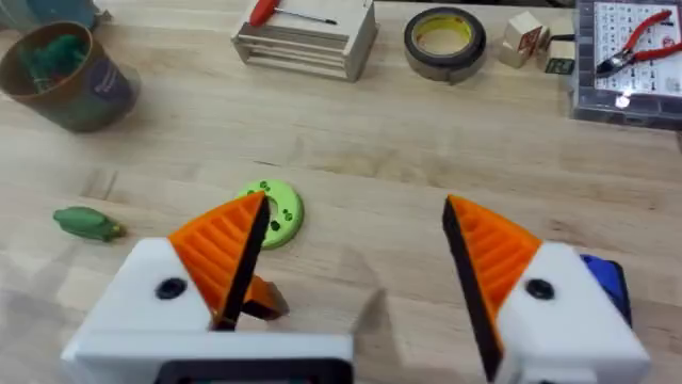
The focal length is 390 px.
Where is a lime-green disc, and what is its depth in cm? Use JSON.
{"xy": [282, 196], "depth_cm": 47.3}
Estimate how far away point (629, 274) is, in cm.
39.9
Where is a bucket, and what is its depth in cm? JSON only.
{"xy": [83, 102], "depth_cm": 53.7}
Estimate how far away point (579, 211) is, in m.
0.434
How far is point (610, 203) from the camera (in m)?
0.433
